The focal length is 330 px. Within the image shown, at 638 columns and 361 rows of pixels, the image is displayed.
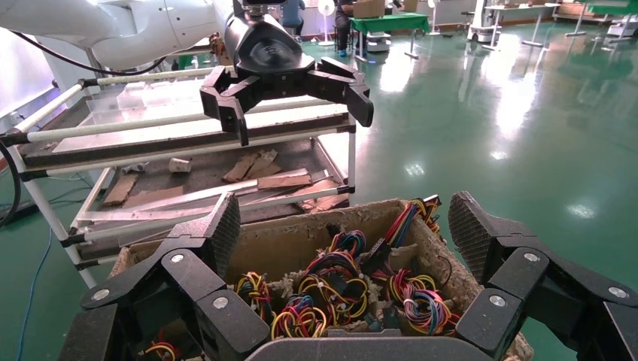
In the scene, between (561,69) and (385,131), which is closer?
(385,131)

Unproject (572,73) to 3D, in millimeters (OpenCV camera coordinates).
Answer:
(3100, -1375, 4021)

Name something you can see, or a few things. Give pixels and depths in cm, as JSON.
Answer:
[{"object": "metal rack", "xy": [225, 161], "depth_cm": 176.5}]

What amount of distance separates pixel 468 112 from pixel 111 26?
10.451 ft

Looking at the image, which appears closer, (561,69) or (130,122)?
(130,122)

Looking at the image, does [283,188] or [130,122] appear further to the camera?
[283,188]

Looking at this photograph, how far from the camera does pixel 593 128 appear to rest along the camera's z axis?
2.717 metres

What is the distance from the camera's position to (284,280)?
1.287ft

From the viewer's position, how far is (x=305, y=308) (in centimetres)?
29.6

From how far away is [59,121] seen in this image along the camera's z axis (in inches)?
45.34

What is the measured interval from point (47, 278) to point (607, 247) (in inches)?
110.13

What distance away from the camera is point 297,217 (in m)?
0.466

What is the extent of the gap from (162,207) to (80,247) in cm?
31.8

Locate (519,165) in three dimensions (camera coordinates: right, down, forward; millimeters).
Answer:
(1395, -130, 2300)

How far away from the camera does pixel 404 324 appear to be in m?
0.351

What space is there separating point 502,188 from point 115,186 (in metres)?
2.213

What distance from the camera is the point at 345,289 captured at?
37.9 centimetres

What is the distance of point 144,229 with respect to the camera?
4.037 ft
